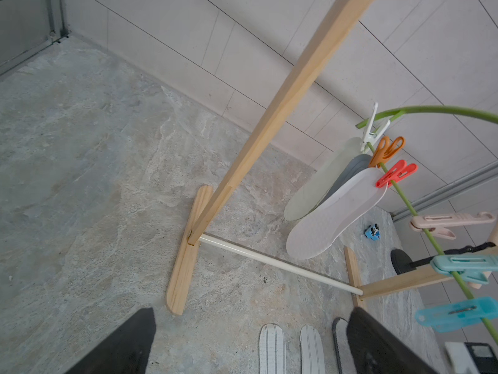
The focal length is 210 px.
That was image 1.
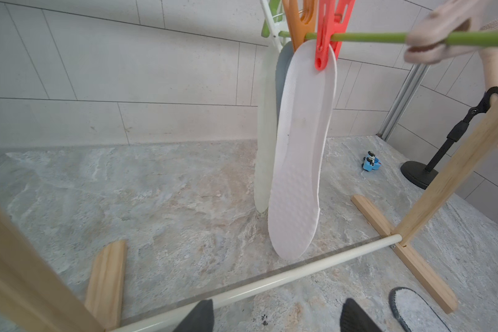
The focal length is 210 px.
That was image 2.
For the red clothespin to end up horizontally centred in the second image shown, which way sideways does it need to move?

left

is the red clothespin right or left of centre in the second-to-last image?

right

